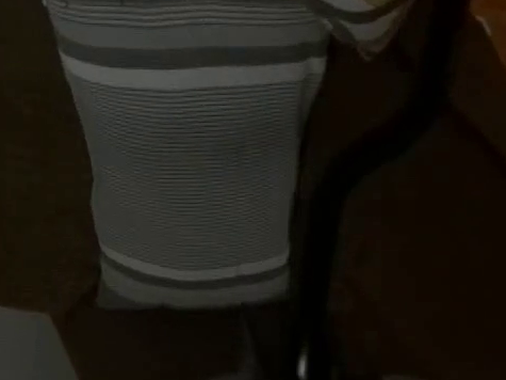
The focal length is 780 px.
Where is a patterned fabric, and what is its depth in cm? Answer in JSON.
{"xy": [192, 45], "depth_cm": 80.2}
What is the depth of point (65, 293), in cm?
123.4
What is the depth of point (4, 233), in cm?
117.9
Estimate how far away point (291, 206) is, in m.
1.038
